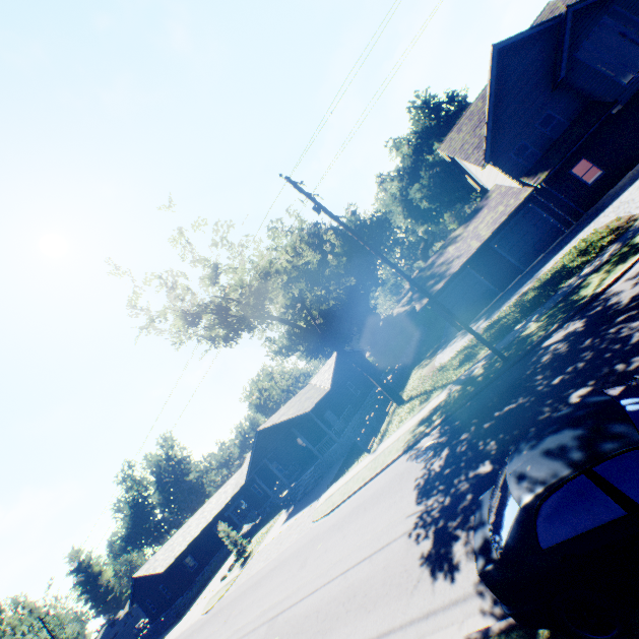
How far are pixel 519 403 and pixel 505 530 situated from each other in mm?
6254

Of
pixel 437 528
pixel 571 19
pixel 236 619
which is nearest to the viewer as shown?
pixel 437 528

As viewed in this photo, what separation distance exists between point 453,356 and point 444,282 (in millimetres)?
5766

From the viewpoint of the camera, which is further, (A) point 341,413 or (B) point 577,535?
(A) point 341,413

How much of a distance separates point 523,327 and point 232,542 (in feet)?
96.3

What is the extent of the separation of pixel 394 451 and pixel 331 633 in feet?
26.3

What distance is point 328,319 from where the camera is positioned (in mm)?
48450

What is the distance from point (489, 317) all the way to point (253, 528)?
31.6 metres

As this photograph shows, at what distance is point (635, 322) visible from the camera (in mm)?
7928

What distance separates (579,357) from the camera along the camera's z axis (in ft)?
28.9

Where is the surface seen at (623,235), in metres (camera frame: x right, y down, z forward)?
(11.61, -3.23, 12.51)

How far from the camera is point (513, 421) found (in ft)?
29.9

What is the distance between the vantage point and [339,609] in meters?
9.16

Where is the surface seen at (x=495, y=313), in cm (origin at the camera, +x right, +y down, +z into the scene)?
(1103, -40, 2049)

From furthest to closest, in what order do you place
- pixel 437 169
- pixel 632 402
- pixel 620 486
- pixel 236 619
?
pixel 437 169, pixel 236 619, pixel 632 402, pixel 620 486

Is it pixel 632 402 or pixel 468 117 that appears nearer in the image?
pixel 632 402

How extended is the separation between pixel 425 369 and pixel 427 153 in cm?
4654

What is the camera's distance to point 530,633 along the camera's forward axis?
444 centimetres

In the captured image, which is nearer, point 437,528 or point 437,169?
point 437,528

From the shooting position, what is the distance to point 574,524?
12.3 ft

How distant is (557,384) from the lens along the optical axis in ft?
28.5

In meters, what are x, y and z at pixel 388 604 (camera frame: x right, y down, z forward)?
(1.60, 6.60, 7.55)

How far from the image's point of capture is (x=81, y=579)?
249 ft
